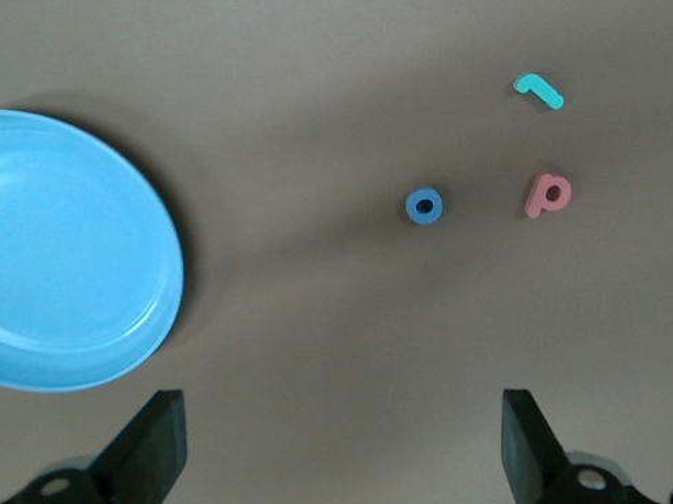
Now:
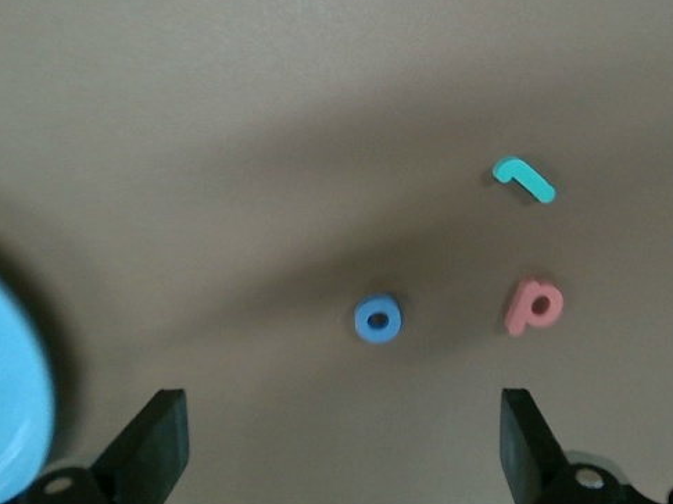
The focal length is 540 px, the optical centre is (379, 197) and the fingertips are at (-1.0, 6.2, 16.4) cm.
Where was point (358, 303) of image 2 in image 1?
[409, 192]
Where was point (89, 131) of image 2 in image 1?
[203, 59]
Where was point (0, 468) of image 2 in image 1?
[145, 320]
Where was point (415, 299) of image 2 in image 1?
[453, 188]
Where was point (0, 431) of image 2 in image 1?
[145, 289]
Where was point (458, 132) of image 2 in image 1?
[485, 53]
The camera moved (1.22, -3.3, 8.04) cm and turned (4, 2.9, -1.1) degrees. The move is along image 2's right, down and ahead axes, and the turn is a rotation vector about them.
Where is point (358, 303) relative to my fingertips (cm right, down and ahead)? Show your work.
In image 1: (409, 192)
Lens distortion: small
Without the rotation = (409, 192) rotated by (-4, -2.9, 1.1) degrees = (381, 230)
Disparity in y = 230 - 303 = -73 px
Pixels from centre = 230 - 197 = 33 px
Depth = (focal length * move down - pixels from centre * move ahead) / disparity = (540 * (-3.3) - 33 * 8.04) / (-73) = (-1782 - 265.32) / (-73) = -2047.32 / (-73) = 28.0 cm
Right of the camera = (x - centre x) * depth / focal length = (358 - 379) * 28.0 / 540 = -1.1 cm
Down from the camera = (y - centre y) * depth / focal length = (303 - 197) * 28.0 / 540 = 5.5 cm
From the fingertips = (right, down, depth) - fingertips = (-1.1, 5.5, 28.0) - (-1.0, 6.2, 16.4) = (-0.1, -0.7, 11.6) cm
Between the fingers? no
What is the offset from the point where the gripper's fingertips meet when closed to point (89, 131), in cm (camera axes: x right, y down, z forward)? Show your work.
In image 1: (203, 59)
Lens distortion: small
Without the rotation = (203, 59) rotated by (-4, -2.9, 1.1) degrees = (178, 93)
Disparity in x = 178 - 89 = 89 px
Pixels from centre = 178 - 379 = -201 px
Depth = (focal length * move right - pixels from centre * move ahead) / disparity = (540 * 1.22 - (-201) * 8.04) / 89 = (658.8 - (-1616.04)) / 89 = 2274.84 / 89 = 25.6 cm
Right of the camera: about -13.9 cm
Down from the camera: about -3.2 cm
From the fingertips = (right, down, depth) - fingertips = (-13.9, -3.2, 25.6) - (-1.0, 6.2, 16.4) = (-12.9, -9.4, 9.2) cm
Between the fingers? no
